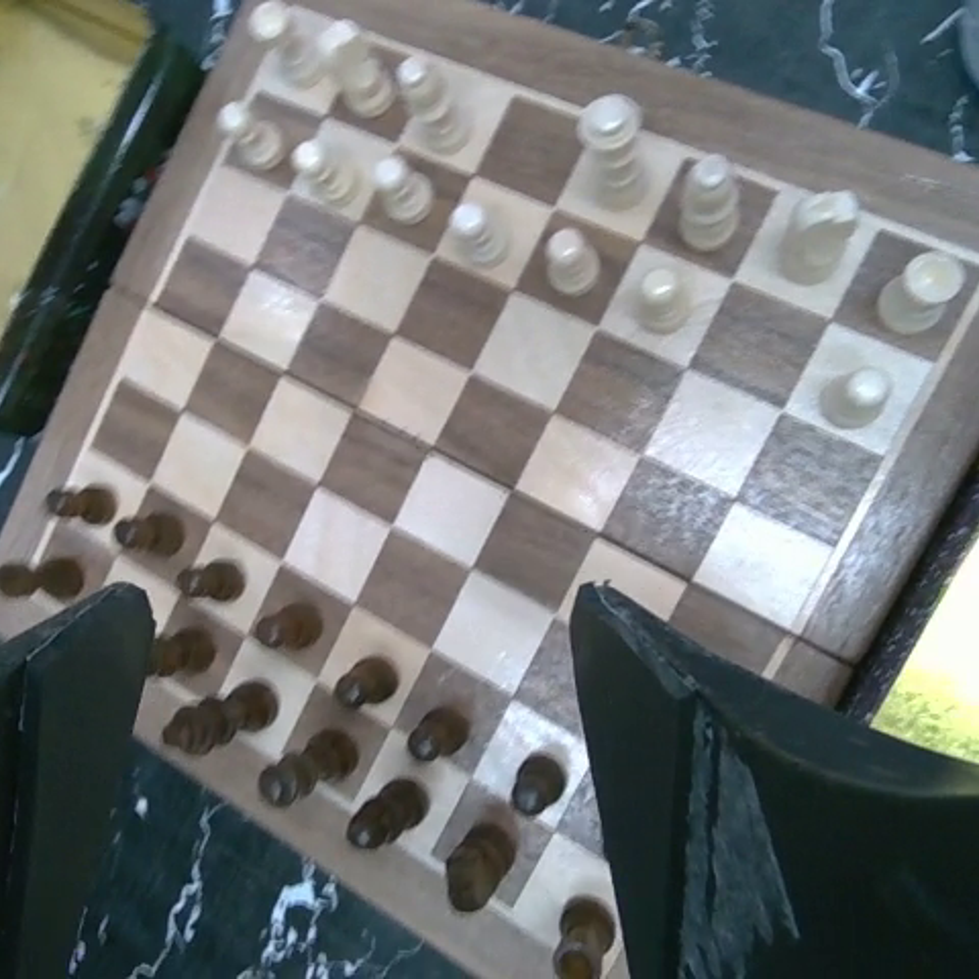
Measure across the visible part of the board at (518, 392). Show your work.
Actual span ≈ 28.5 cm
Endpoints: (270, 832), (697, 77)
Span in the image = √((697 - 270)² + (832 - 77)²) = 867 px
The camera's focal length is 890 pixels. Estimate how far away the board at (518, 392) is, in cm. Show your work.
Depth = focal length × actual span / span in the image = 890 × 28.5 / 867 = 29.3 cm
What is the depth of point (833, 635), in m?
0.254
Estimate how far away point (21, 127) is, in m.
0.382
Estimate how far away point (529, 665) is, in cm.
28.1
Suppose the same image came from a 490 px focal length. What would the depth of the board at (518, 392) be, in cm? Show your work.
Depth = focal length × actual span / span in the image = 490 × 28.5 / 867 = 16.1 cm
